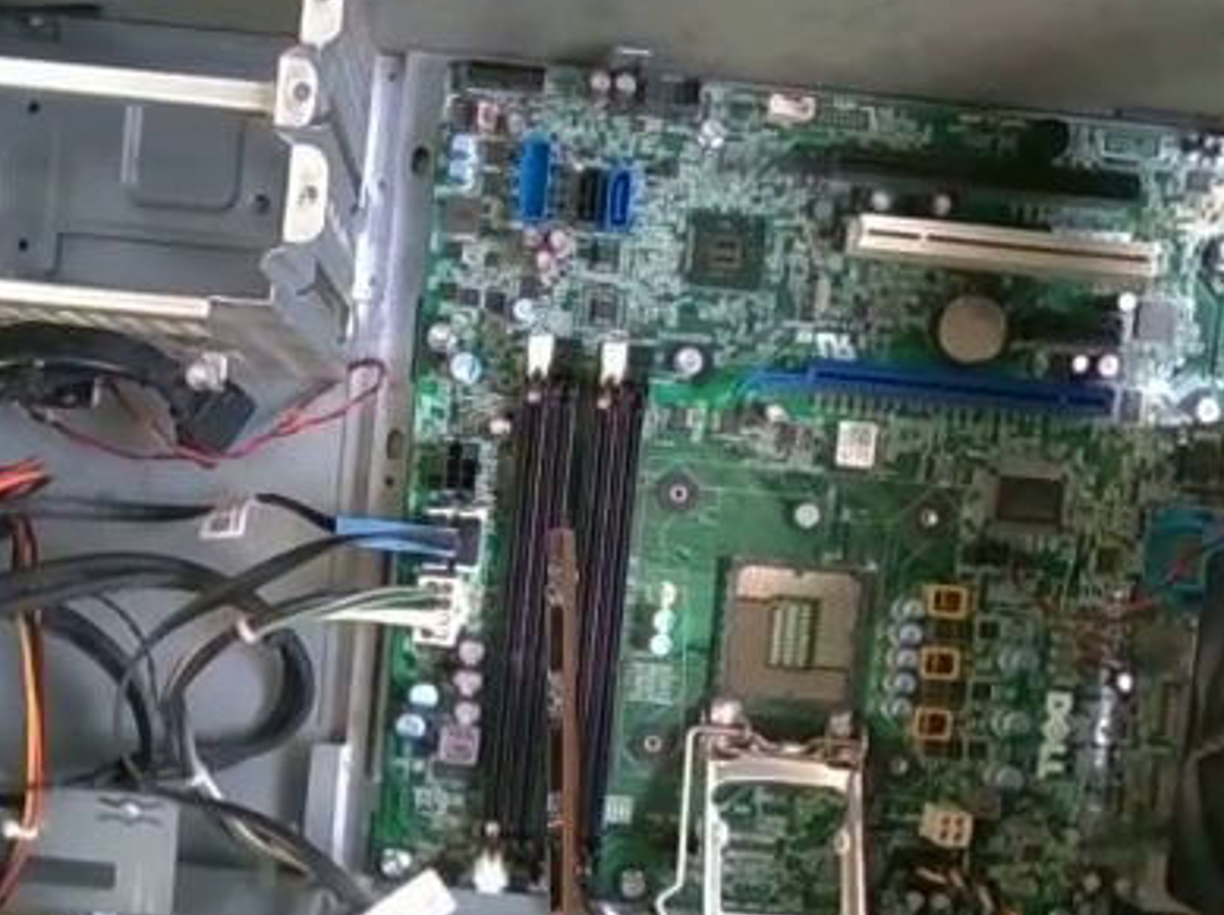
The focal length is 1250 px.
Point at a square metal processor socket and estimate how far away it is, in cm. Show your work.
Location: (791, 617)
Opposite edges: (726, 628), (861, 641)
Apparent span = √((861 − 726)² + (641 − 628)²) = 136 px
Actual span ≈ 4.1 cm
Distance from the camera = focal length × actual span ÷ apparent span = 1250 × 4.1 ÷ 136 = 37.7 cm
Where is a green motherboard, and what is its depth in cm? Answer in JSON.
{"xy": [923, 341], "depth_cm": 36.6}
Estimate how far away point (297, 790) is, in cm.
38.3
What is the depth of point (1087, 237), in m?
0.35
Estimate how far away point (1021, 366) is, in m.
0.37
